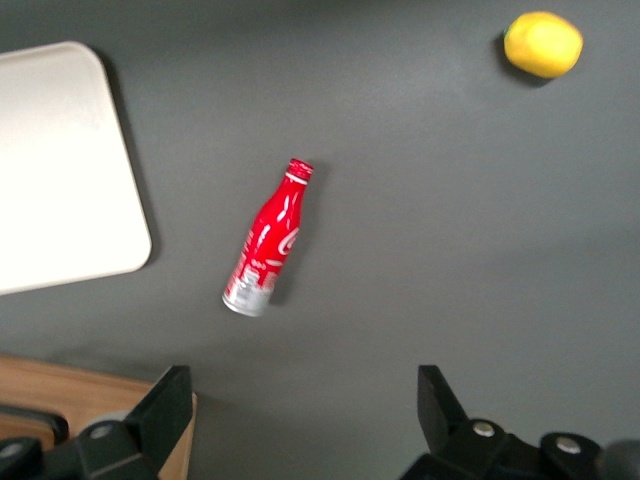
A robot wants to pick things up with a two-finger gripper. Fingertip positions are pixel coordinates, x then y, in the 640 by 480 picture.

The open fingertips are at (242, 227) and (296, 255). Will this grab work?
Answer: Yes

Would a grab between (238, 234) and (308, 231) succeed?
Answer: Yes

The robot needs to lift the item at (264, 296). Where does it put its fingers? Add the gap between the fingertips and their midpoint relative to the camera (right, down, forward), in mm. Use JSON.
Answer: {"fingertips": [[244, 223], [301, 248]], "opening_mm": 73, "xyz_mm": [-61, -5, 456]}

